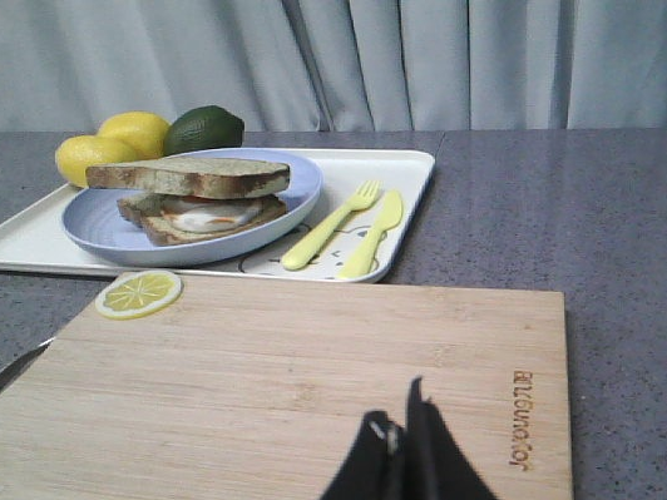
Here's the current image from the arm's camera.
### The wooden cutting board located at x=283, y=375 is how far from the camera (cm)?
36.0 centimeters

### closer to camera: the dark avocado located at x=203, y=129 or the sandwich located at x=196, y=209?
The sandwich

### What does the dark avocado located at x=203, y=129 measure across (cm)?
4.6 centimeters

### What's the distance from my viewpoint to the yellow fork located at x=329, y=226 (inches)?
20.9 inches

